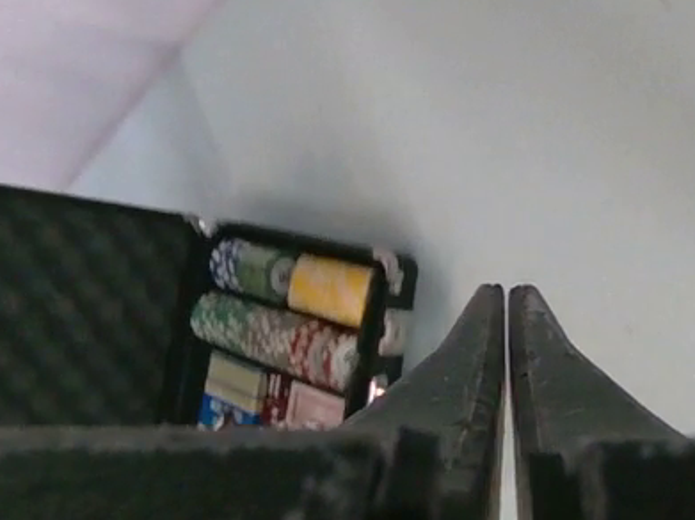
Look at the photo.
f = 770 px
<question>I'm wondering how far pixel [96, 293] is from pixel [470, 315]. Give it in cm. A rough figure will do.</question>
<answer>Approximately 54 cm.</answer>
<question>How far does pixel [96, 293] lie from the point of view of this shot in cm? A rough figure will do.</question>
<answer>Somewhere near 63 cm.</answer>
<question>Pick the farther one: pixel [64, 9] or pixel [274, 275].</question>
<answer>Pixel [64, 9], it's more distant.</answer>
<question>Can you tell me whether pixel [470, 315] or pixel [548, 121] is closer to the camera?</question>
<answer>Pixel [470, 315], by the look of it.</answer>
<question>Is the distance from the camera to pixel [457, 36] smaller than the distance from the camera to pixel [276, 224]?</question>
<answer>Yep.</answer>
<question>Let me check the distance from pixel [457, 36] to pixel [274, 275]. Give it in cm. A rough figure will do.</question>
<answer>About 22 cm, straight-line.</answer>
